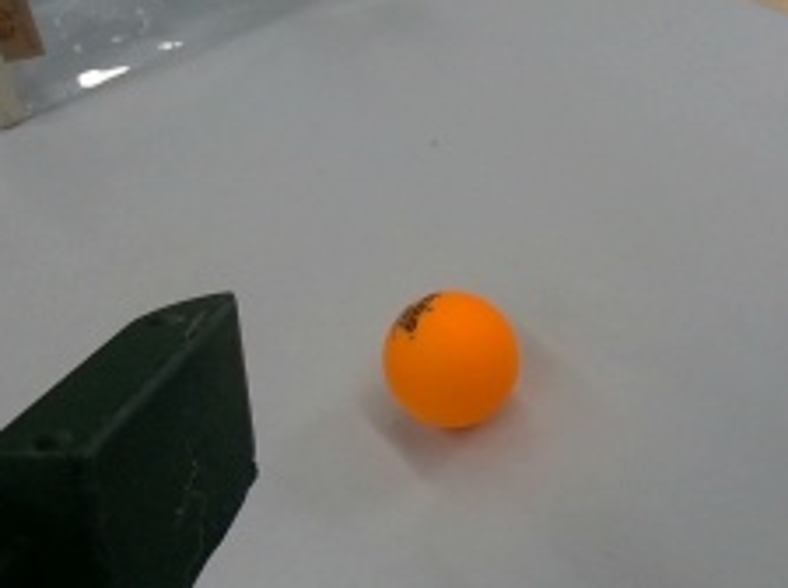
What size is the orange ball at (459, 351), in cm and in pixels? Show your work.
Real size ≈ 3.8 cm
Edge pixels: (404, 407), (498, 313)
Size in pixels = √((498 - 404)² + (407 - 313)²) = 133 px
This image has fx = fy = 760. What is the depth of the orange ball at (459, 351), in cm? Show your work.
Distance = focal length · real size / size in pixels = 760 · 3.8 / 133 = 21.7 cm
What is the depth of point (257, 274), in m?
0.281
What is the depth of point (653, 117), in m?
0.338
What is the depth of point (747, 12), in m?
0.397
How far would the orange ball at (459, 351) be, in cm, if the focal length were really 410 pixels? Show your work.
Distance = focal length · real size / size in pixels = 410 · 3.8 / 133 = 11.7 cm
